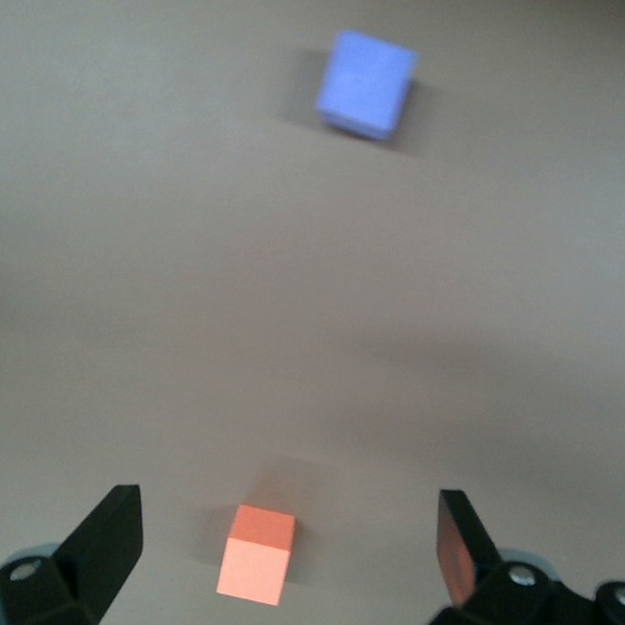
Question: To drag a cursor across this photo from the blue block at pixel <369, 72> to the orange block at pixel <259, 543>, which way would you move the mouse, right or left?
Answer: left

Question: Reading the picture downward from its upper edge, which comes last, the orange block at pixel <259, 543> or the blue block at pixel <369, 72>?
Answer: the orange block

Question: One person says the orange block at pixel <259, 543> is left of the blue block at pixel <369, 72> in the camera view; another says right. Which word did the mistaken person use: right or left?
Answer: right

